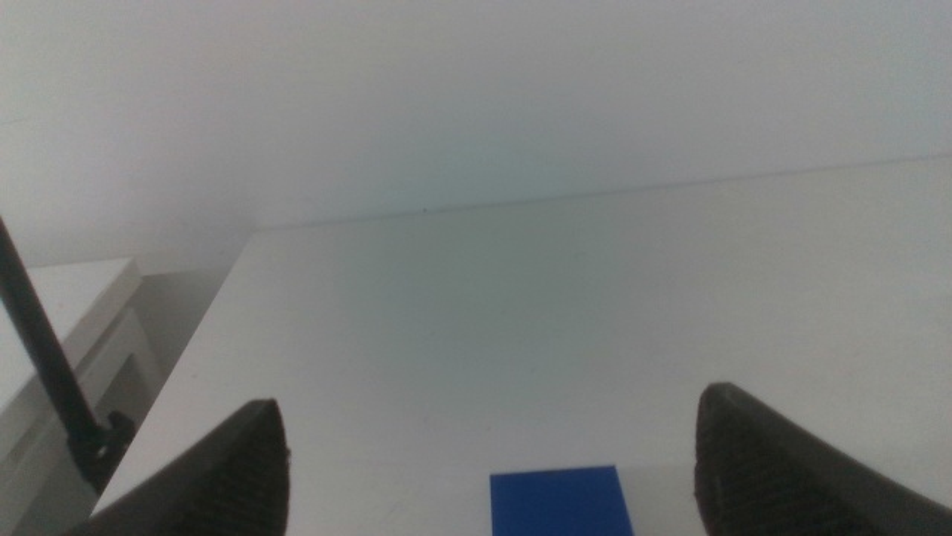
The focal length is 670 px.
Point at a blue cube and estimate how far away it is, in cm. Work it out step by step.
Pixel: (561, 501)
Edge pixels: (491, 501), (624, 501)
Size in pixels = 624 - 491 = 133 px
Real size: about 5.0 cm
Distance = focal length * real size / size in pixels = 670 * 5.0 / 133 = 25.2 cm
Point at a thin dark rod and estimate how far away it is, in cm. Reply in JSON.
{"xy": [45, 358], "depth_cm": 45.0}
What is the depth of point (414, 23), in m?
0.547
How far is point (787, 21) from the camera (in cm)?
54.9
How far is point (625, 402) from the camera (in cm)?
38.0
